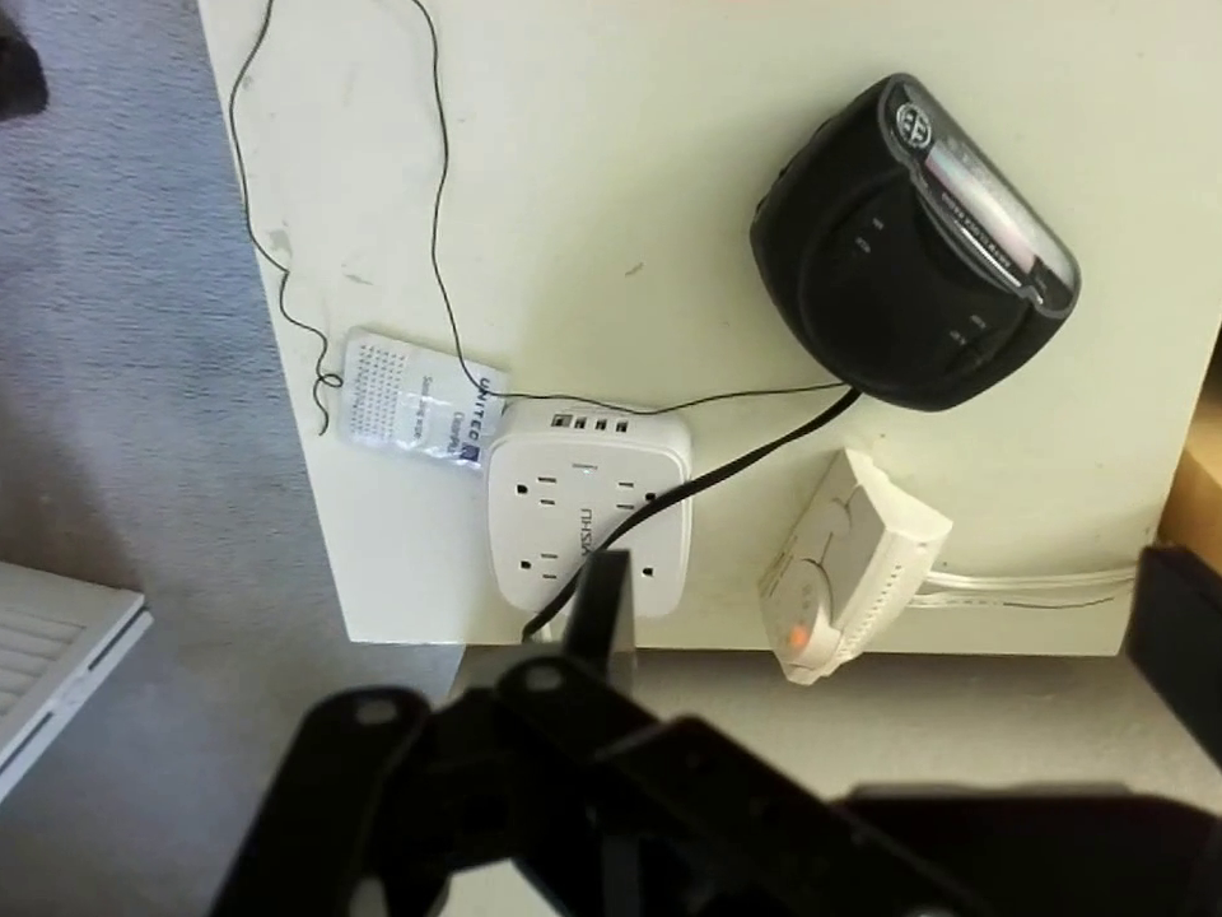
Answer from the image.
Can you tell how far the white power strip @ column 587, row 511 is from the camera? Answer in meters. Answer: roughly 0.456 meters
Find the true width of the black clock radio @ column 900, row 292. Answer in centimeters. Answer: roughly 13.4 centimeters
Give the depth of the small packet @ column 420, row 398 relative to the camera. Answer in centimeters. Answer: roughly 46.8 centimeters
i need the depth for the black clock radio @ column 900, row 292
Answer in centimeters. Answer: roughly 38.8 centimeters
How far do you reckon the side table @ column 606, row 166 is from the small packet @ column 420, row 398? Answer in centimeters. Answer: roughly 15.0 centimeters
